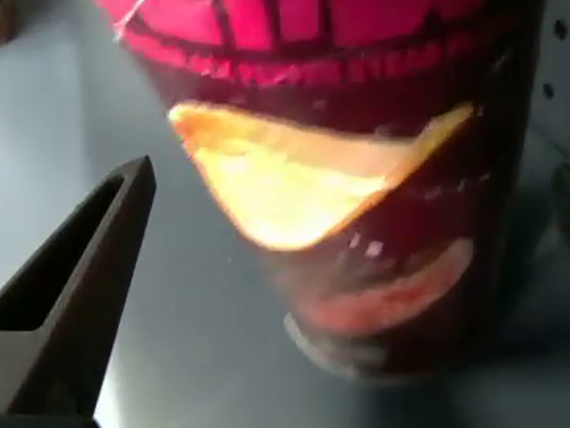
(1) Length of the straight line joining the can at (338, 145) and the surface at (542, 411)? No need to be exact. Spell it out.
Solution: Twelve centimetres
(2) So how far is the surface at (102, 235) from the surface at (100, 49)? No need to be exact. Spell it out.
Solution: Twenty-five centimetres
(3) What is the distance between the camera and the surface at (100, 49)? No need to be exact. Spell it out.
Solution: Thirty-one centimetres
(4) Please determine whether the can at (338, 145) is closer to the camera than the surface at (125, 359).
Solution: Yes
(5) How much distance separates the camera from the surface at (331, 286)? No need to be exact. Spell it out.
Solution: Ten centimetres
